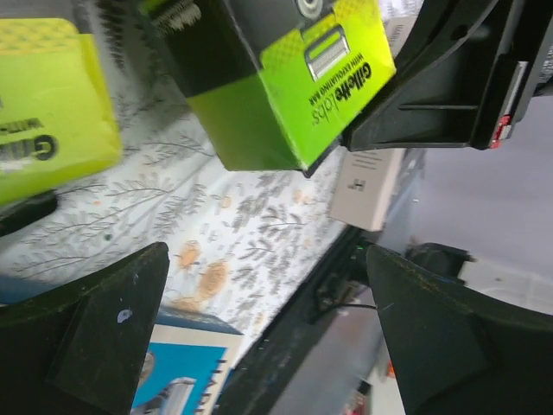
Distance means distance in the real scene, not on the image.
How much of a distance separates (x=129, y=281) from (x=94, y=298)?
2.2 cm

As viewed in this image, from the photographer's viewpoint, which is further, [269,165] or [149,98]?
[149,98]

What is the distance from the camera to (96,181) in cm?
17.7

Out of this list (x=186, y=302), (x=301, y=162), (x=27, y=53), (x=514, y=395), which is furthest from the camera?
(x=186, y=302)

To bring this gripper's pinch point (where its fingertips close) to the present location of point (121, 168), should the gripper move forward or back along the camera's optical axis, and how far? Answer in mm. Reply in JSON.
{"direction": "forward", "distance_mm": 36}

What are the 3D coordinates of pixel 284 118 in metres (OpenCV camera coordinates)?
(0.006, -0.038, 0.138)

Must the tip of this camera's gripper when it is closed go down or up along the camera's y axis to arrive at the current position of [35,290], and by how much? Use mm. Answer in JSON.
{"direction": "down", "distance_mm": 21}

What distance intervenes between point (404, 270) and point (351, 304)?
1.388 ft

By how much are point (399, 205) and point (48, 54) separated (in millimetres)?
613

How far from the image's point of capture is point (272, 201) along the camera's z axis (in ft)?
1.01

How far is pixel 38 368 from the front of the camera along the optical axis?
0.07 m

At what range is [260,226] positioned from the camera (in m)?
0.30

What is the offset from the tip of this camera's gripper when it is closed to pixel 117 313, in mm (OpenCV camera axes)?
(-44, 13, -48)

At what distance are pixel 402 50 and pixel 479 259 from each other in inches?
12.19

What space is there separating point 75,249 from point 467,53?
24.2 centimetres

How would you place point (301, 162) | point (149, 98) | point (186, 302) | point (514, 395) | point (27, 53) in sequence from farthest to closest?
point (186, 302) → point (149, 98) → point (301, 162) → point (27, 53) → point (514, 395)

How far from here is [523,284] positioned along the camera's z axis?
1.190 feet

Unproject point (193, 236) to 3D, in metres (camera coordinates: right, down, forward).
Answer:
(-0.054, 0.018, 0.243)

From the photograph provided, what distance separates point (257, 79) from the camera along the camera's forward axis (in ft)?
0.42

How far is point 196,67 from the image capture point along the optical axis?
0.462 ft

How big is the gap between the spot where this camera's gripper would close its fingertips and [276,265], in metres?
0.20

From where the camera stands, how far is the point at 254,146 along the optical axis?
15.7 cm

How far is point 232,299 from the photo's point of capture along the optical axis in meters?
0.30

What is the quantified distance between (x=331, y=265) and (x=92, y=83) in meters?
0.38

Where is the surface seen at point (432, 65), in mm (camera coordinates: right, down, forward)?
(89, -79, 184)

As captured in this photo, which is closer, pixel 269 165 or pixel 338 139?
pixel 269 165

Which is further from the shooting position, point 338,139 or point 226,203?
point 226,203
